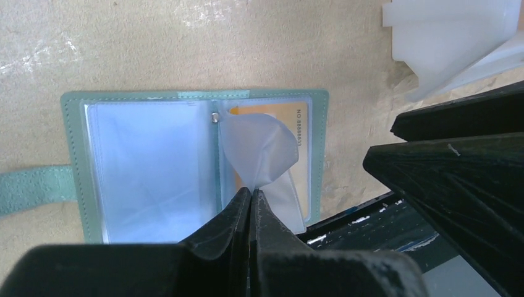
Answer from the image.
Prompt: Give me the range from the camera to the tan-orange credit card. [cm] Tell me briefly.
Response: About 18.3 cm from the camera.

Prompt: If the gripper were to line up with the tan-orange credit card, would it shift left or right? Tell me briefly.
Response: Hmm, right.

